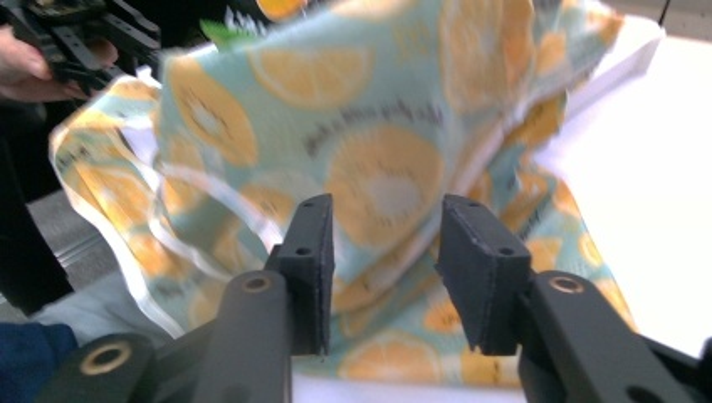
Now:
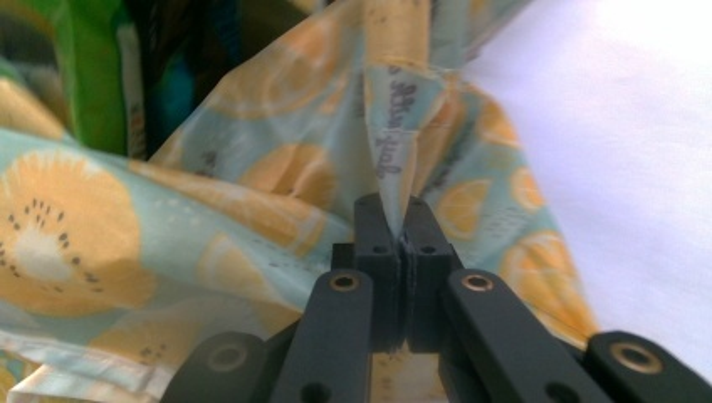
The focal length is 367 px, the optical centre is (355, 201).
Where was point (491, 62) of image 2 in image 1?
[562, 149]
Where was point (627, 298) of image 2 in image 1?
[677, 339]
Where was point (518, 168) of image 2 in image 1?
[583, 233]
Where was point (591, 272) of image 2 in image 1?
[647, 317]
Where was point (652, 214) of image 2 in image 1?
[699, 279]
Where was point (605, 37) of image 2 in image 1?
[660, 135]
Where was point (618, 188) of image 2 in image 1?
[670, 257]
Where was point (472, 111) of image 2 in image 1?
[550, 189]
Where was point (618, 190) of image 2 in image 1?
[670, 258]
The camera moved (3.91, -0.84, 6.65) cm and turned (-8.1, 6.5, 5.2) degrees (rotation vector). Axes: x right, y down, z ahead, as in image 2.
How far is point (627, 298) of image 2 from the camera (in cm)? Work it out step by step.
In image 1: (677, 339)
Lens distortion: small
Corrected for the turn = (677, 339) rotated by (8.1, -6.5, -5.2) degrees = (608, 249)
Disparity in y = 249 - 298 = -49 px
Pixels from centre = 249 - 201 = 48 px
Depth = (focal length × move down - pixels from centre × move ahead) / disparity = (367 × (-0.84) - 48 × 6.65) / (-49) = (-308.28 - 319.2) / (-49) = -627.48 / (-49) = 12.8 cm
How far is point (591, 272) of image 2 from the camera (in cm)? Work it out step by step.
In image 1: (647, 317)
Lens distortion: small
Corrected for the turn = (647, 317) rotated by (8.1, -6.5, -5.2) degrees = (584, 233)
Disparity in y = 233 - 272 = -39 px
Pixels from centre = 233 - 201 = 32 px
Depth = (focal length × move down - pixels from centre × move ahead) / disparity = (367 × (-0.84) - 32 × 6.65) / (-39) = (-308.28 - 212.8) / (-39) = -521.08 / (-39) = 13.4 cm
